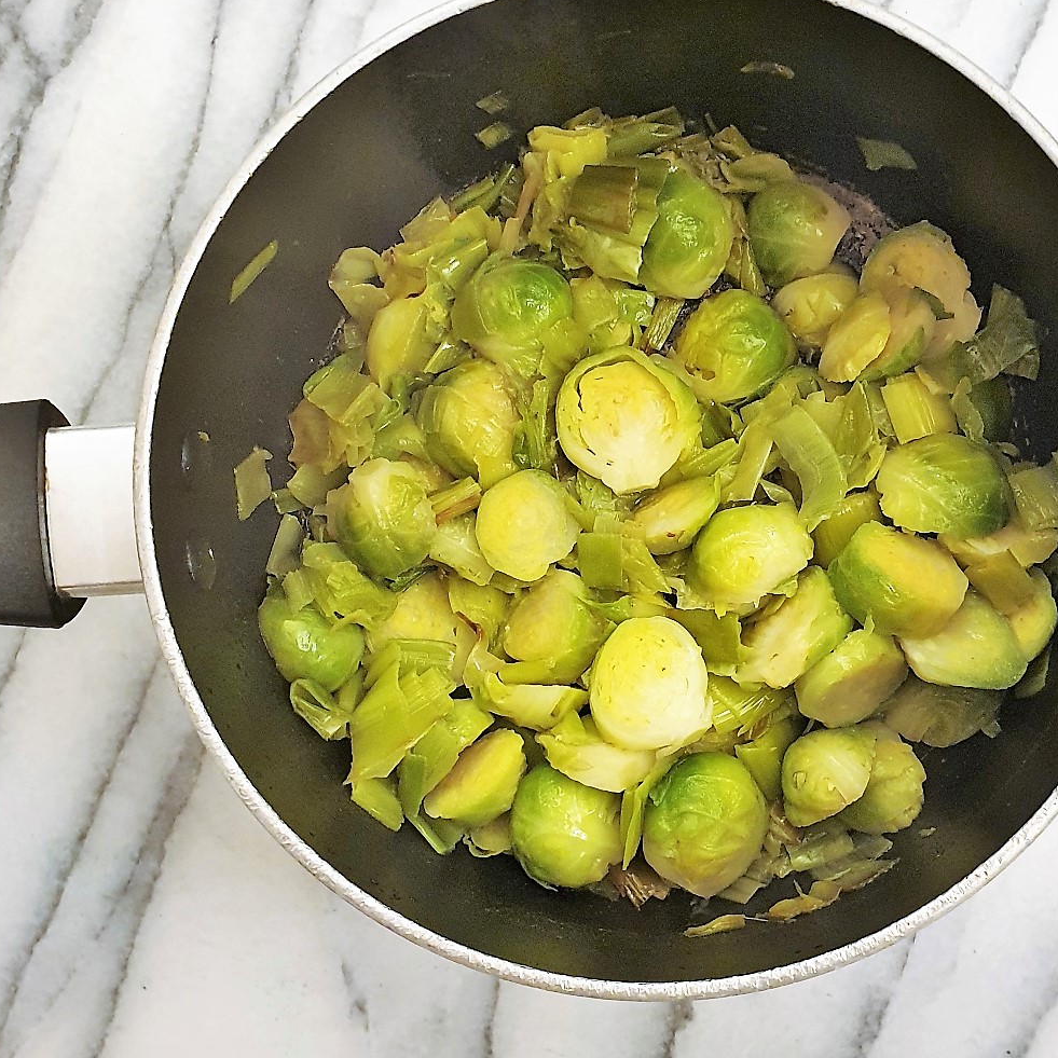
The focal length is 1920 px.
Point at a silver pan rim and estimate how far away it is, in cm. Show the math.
Position in the image: (756, 976)
Opposite edges: (383, 921), (973, 67)
Span in pixels = √((973 − 383)² + (921 − 67)²) = 1038 px
True span ≈ 19.0 cm
Distance from the camera = focal length × true span ÷ span in pixels = 1920 × 19.0 ÷ 1038 = 35.1 cm
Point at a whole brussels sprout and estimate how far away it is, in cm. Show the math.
Position in the image: (627, 420)
Opposite edges: (566, 375), (679, 458)
Span in pixels = √((679 − 566)² + (458 − 375)²) = 140 px
True span ≈ 2.8 cm
Distance from the camera = focal length × true span ÷ span in pixels = 1920 × 2.8 ÷ 140 = 38.4 cm
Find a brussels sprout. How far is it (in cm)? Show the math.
Position in the image: (704, 823)
Opposite edges: (685, 888), (725, 754)
Span in pixels = √((725 − 685)² + (888 − 754)²) = 140 px
True span ≈ 2.8 cm
Distance from the camera = focal length × true span ÷ span in pixels = 1920 × 2.8 ÷ 140 = 38.4 cm
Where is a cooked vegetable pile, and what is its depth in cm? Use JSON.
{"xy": [660, 519], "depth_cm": 39.3}
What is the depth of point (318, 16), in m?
0.427
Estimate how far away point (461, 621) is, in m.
0.400
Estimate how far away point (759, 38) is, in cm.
37.8
